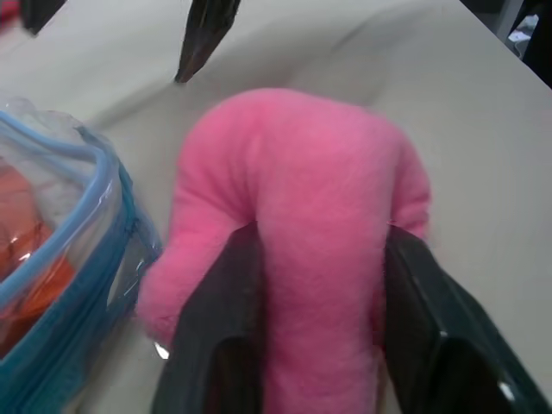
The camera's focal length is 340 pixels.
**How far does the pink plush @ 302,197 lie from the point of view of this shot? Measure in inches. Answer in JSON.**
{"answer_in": 2.9}

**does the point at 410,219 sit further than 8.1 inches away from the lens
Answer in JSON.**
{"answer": false}

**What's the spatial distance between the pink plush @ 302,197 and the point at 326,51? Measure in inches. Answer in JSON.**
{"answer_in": 8.9}

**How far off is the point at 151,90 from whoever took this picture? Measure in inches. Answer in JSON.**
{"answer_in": 9.7}

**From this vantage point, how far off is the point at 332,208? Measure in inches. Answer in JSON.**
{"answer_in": 2.8}

